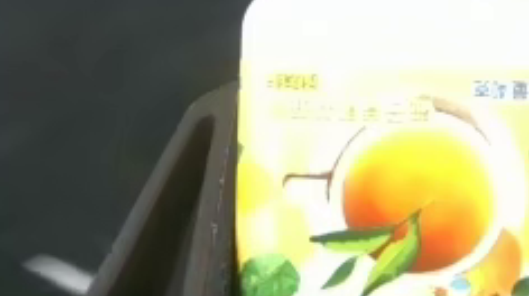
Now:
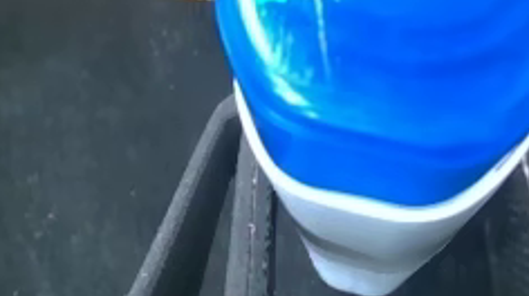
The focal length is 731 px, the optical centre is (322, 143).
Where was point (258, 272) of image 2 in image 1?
on the gripper
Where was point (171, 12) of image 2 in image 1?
out of view
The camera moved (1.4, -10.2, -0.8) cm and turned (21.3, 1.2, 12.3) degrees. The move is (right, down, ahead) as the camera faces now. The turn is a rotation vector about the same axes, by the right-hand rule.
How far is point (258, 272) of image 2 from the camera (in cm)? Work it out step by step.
In image 1: it moves with the camera, so can't triangulate
Depth ≈ 8.8 cm
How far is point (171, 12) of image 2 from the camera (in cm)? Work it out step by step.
In image 1: out of view, so can't triangulate
Depth ≈ 23.4 cm
